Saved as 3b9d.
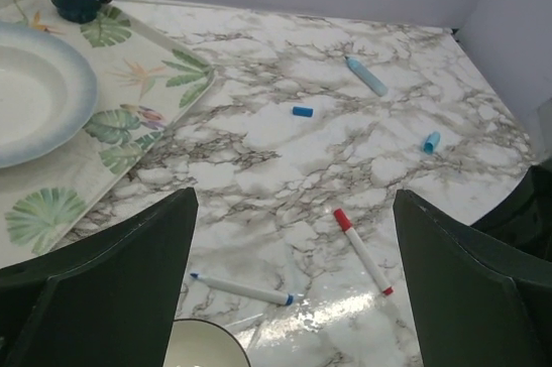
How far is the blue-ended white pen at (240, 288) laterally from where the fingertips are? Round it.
Left 7cm.
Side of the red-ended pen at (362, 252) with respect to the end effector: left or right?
Right.
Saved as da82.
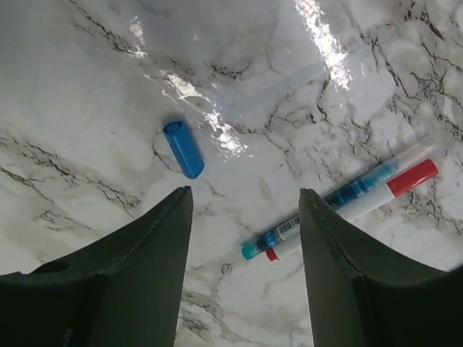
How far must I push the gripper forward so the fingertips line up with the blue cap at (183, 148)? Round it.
4cm.
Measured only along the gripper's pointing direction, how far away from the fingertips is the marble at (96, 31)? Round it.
6cm.
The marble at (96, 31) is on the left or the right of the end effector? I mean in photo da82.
Left.
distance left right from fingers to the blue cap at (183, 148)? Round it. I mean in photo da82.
Left 3cm.
